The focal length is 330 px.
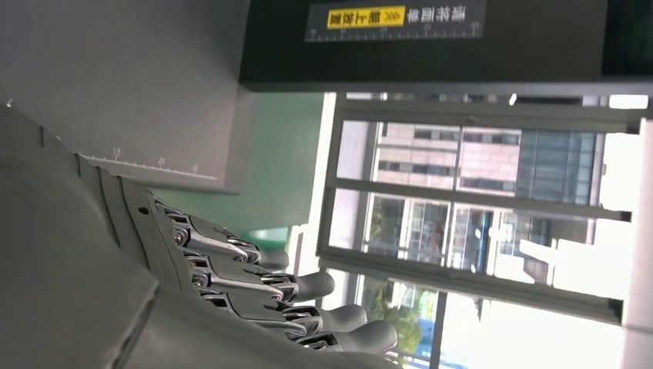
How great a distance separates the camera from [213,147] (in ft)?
1.356

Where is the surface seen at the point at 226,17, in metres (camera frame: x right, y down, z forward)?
(-0.124, -0.212, 0.409)

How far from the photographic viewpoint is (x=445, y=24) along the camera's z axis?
352 millimetres

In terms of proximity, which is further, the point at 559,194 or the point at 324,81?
the point at 559,194

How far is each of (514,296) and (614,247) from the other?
0.535m

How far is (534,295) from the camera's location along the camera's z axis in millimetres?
1767

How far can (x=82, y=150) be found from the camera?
0.273 m

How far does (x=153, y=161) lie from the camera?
33.7 cm

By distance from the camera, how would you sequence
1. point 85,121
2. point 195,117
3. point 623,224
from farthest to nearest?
point 623,224 → point 195,117 → point 85,121

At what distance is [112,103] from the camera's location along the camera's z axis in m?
0.293

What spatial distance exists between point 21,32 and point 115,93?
0.072 metres

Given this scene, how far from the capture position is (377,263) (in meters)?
2.152

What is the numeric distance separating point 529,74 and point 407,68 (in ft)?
0.389

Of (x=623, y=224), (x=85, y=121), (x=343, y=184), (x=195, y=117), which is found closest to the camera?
(x=85, y=121)

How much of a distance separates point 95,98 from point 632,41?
47.1cm

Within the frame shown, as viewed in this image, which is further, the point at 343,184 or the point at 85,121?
the point at 343,184

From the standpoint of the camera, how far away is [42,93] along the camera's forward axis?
0.244 metres

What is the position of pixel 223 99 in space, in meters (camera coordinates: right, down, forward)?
(-0.130, -0.112, 0.419)

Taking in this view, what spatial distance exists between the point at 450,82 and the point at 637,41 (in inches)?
6.14

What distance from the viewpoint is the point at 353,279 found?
2.217 meters

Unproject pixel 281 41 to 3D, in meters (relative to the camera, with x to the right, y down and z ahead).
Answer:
(-0.058, -0.188, 0.423)

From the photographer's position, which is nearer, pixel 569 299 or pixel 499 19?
pixel 499 19

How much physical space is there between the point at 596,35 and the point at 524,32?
59mm
